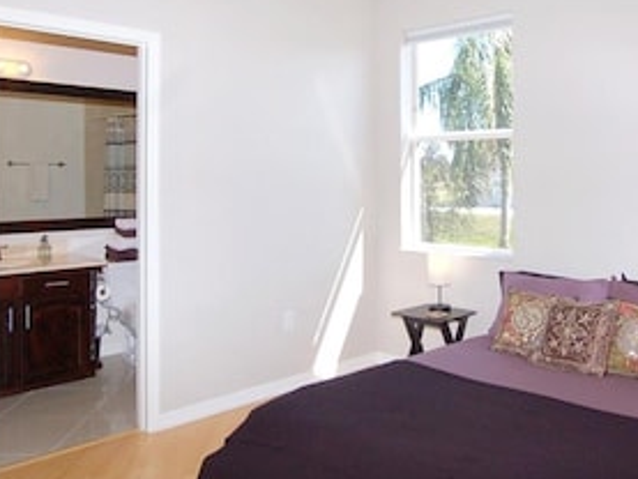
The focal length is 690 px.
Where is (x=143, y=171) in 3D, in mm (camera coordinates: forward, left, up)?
(3856, 975, 394)

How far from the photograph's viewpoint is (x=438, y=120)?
4883 mm

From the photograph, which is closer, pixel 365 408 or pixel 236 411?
pixel 365 408

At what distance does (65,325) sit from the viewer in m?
4.80

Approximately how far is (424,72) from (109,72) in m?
2.45

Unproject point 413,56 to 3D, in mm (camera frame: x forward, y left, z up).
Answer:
(4975, -710, 1378)

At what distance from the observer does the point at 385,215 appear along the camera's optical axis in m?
5.18

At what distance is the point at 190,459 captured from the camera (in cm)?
365

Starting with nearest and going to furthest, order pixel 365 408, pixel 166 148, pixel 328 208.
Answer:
1. pixel 365 408
2. pixel 166 148
3. pixel 328 208

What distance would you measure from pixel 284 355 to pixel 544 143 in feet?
7.14

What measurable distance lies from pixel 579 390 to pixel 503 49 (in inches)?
96.0

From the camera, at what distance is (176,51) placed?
389 centimetres

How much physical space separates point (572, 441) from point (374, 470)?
683mm

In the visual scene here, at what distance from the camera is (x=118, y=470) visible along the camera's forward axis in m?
3.53

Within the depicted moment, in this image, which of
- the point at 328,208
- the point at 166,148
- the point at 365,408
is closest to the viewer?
the point at 365,408

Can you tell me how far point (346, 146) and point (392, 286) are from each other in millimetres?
1112

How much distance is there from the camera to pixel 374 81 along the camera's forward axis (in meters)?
5.13

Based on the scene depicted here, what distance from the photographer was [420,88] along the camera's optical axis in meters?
4.98

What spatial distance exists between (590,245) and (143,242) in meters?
2.59

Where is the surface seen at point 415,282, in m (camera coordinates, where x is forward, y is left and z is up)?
(5.05, -0.71, -0.29)

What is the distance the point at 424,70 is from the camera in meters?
4.94

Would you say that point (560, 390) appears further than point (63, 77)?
No
